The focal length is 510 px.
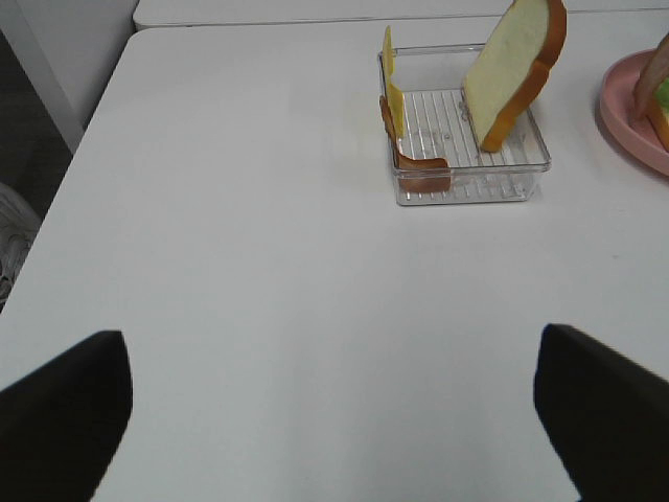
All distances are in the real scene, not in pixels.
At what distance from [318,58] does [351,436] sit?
45.8 centimetres

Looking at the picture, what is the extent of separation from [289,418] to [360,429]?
4.9 cm

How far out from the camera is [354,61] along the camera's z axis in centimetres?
63.3

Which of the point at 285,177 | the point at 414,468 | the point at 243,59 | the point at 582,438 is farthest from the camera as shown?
the point at 243,59

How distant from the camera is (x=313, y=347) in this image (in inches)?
15.33

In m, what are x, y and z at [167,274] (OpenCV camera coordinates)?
(-0.139, 0.039, 0.438)

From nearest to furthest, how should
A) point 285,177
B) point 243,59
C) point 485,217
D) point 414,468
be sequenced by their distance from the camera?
point 414,468
point 485,217
point 285,177
point 243,59

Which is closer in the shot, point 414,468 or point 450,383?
point 414,468

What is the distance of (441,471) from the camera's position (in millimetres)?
330

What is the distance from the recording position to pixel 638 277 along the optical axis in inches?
16.52

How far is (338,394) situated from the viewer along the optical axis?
0.36m

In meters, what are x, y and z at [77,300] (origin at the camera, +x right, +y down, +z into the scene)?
(-0.208, 0.059, 0.425)

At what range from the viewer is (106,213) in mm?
486

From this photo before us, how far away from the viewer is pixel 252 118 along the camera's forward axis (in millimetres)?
569

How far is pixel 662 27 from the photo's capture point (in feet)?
2.14

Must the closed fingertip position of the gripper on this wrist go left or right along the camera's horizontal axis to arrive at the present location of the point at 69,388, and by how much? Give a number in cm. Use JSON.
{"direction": "left", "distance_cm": 4.8}

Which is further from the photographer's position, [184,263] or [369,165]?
[369,165]

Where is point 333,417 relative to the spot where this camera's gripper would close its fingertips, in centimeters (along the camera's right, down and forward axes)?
(0.1, 9.8, 23.4)

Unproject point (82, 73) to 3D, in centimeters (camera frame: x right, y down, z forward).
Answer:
(-29.0, -17.9, 60.3)

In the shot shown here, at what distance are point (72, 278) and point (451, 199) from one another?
338 millimetres

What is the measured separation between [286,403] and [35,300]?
0.23 metres

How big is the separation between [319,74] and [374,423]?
41.6 centimetres

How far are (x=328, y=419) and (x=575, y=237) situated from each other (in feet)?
0.86

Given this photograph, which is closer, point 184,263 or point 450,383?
point 450,383

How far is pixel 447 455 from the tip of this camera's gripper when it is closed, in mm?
256

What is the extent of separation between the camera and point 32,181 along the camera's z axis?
1565mm

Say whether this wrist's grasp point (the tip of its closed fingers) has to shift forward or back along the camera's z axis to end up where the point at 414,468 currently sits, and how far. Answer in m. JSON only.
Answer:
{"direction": "forward", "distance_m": 0.212}
